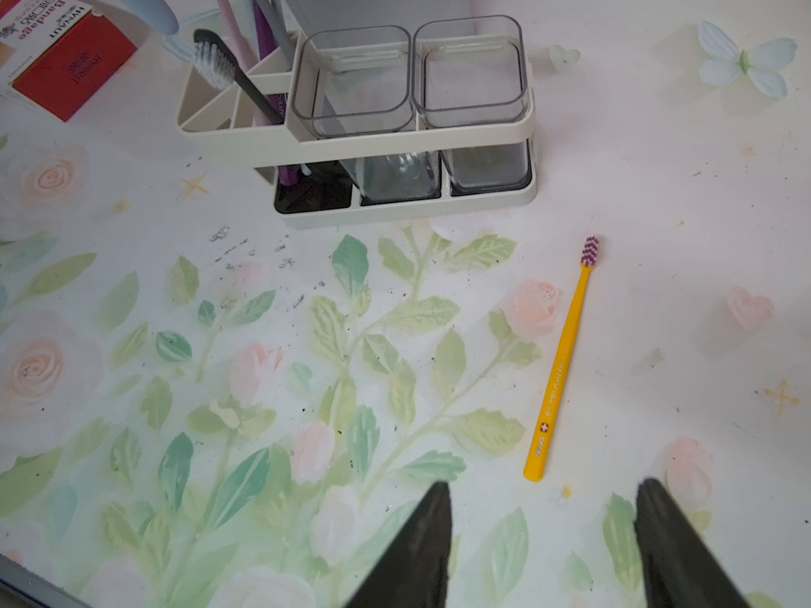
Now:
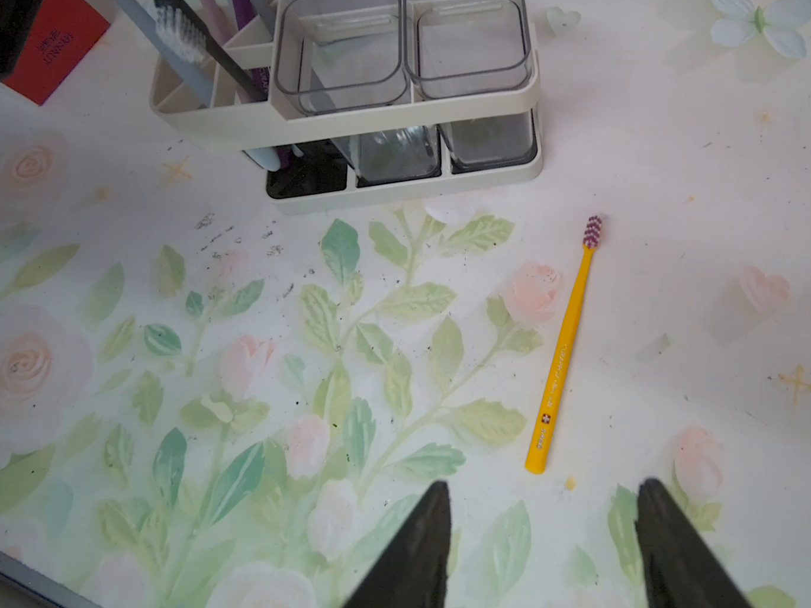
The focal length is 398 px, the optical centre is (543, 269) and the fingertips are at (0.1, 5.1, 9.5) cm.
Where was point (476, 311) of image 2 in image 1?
[478, 324]
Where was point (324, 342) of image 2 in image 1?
[332, 351]
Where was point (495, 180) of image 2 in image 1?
[496, 202]
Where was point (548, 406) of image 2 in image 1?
[546, 416]
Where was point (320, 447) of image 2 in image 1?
[325, 453]
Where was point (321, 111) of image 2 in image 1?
[332, 135]
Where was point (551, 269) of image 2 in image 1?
[550, 286]
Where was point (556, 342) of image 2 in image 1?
[555, 355]
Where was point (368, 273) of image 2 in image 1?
[376, 286]
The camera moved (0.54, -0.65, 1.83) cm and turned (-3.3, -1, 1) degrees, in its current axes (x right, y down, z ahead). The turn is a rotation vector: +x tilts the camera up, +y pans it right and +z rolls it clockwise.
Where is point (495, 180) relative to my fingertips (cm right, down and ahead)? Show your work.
Match in image 1: (496, 202)
Lens distortion: small
With the camera's turn undone = (496, 202) rotated by (3.3, 1, -1) degrees = (501, 179)
Shift in x = 501 - 495 = 6 px, too small to triangulate
Depth by eye ≈ 33.3 cm
Right of the camera ≈ -4.0 cm
Down from the camera ≈ -6.9 cm
From the fingertips = (right, down, depth) - fingertips = (-4.0, -6.9, 33.3) - (0.1, 5.1, 9.5) = (-4.1, -12.0, 23.8) cm
Between the fingers? no
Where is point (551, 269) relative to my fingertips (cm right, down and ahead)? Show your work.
Match in image 1: (550, 286)
Lens distortion: small
With the camera's turn undone = (550, 286) rotated by (3.3, 1, -1) degrees = (557, 263)
Shift in x = 557 - 551 = 6 px, too small to triangulate
Depth by eye ≈ 31.6 cm
Right of the camera = (x - centre x) · depth / focal length = (551 - 543) · 31.6 / 398 = 0.6 cm
Down from the camera = (y - centre y) · depth / focal length = (269 - 269) · 31.6 / 398 = 0.0 cm
From the fingertips = (right, down, depth) - fingertips = (0.6, 0.0, 31.6) - (0.1, 5.1, 9.5) = (0.5, -5.1, 22.1) cm
Between the fingers? no
